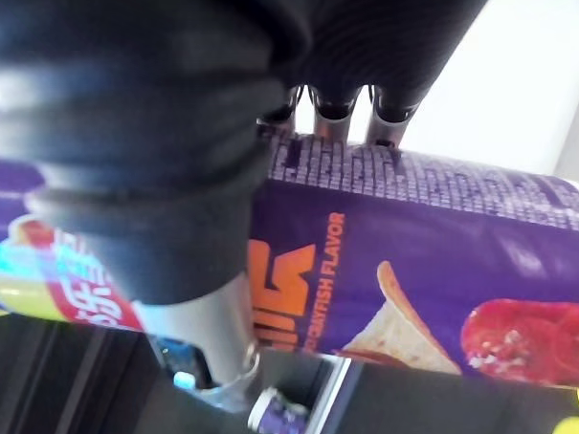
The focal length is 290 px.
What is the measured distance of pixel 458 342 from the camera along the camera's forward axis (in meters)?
0.087

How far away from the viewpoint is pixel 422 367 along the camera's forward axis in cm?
9.2

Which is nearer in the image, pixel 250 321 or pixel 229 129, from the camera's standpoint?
pixel 229 129

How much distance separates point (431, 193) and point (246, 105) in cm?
6.5

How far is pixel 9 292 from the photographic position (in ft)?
0.277

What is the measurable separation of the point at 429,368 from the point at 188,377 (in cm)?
7.4

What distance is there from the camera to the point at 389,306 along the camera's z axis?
0.277ft

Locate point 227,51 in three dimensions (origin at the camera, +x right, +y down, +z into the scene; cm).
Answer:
(-0.9, -2.4, 4.4)

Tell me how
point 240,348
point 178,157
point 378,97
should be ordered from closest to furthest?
point 178,157, point 240,348, point 378,97

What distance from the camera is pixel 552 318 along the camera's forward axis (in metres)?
0.083

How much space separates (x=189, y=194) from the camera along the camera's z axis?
5.0 cm

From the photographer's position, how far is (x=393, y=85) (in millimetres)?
81

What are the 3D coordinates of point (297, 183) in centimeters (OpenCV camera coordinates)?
(0.2, -1.0, 8.4)

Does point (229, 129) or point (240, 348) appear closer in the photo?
point (229, 129)

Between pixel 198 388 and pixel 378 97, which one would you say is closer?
pixel 198 388

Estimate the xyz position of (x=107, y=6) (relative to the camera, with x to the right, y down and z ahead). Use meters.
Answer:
(-0.021, -0.024, 0.034)

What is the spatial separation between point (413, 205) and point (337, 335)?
4.6 cm

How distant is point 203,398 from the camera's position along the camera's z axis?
0.074m

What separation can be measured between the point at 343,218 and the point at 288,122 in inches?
2.03

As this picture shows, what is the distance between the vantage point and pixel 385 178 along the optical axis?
0.297ft

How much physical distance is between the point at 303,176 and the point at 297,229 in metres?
0.016

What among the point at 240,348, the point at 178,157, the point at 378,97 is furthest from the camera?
the point at 378,97

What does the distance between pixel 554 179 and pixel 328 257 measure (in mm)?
88
